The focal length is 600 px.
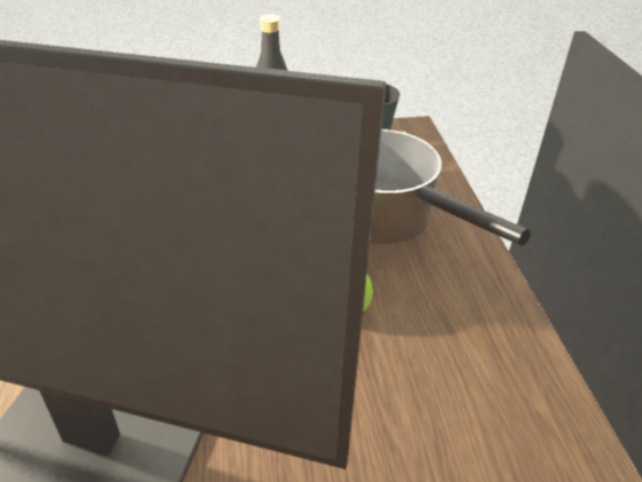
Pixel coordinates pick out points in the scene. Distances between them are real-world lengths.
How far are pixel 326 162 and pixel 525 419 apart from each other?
0.487 meters

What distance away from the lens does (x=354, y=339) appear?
0.393 m

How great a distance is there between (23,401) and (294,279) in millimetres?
455

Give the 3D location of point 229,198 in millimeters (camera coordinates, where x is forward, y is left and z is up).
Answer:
(341, 52, 24)

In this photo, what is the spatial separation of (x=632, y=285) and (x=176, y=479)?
2.639 ft

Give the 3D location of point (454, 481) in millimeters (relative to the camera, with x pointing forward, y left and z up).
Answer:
(618, -133, -241)

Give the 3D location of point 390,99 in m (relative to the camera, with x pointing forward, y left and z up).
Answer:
(1.092, -0.124, 0.255)

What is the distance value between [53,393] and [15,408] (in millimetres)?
152

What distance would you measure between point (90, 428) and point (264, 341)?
27.9 cm

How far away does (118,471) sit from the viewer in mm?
599

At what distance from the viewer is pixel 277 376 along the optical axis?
0.438 m

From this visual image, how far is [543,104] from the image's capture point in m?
2.766

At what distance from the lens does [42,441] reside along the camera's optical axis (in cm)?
62.1

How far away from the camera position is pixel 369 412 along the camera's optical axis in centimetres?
67.5

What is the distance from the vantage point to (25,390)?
2.188 feet

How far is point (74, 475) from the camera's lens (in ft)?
1.947

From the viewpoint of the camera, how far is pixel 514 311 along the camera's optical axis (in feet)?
2.621

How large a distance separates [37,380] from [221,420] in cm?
17.9
